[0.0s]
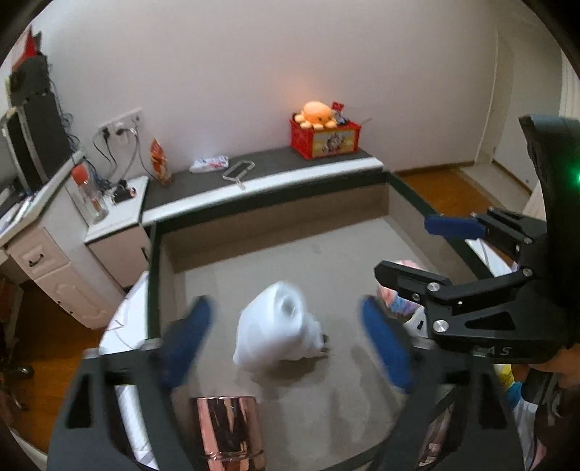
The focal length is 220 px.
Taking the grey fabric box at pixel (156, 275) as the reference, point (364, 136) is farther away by 46.1 in.
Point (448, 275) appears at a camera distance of 7.5 in.
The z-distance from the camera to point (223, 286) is 8.1 in.
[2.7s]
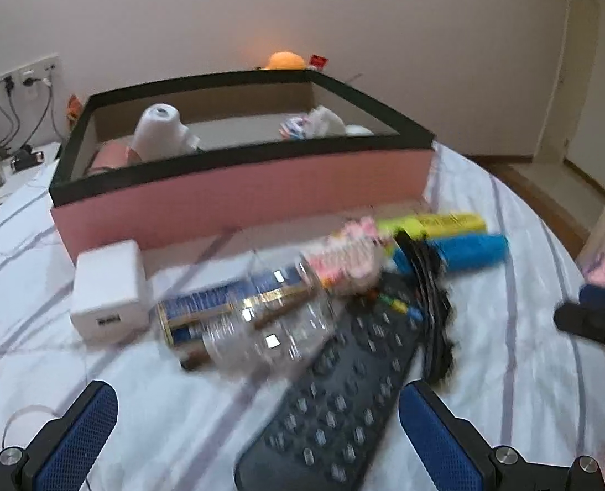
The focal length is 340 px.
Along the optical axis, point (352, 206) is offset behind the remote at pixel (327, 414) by 5.5 in.
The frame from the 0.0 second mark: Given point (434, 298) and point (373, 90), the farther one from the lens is point (373, 90).
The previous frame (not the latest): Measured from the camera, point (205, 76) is 30.4 in away.
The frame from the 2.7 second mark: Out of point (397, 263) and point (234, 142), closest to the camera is point (397, 263).
